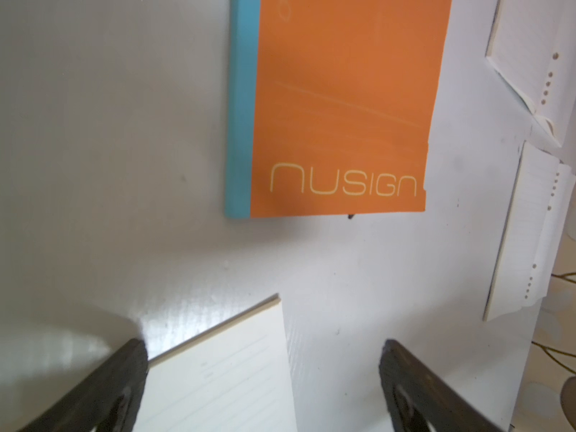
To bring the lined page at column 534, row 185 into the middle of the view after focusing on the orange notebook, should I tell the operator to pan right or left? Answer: right
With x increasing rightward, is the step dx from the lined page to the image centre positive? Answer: no
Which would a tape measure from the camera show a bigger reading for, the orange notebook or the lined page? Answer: the lined page
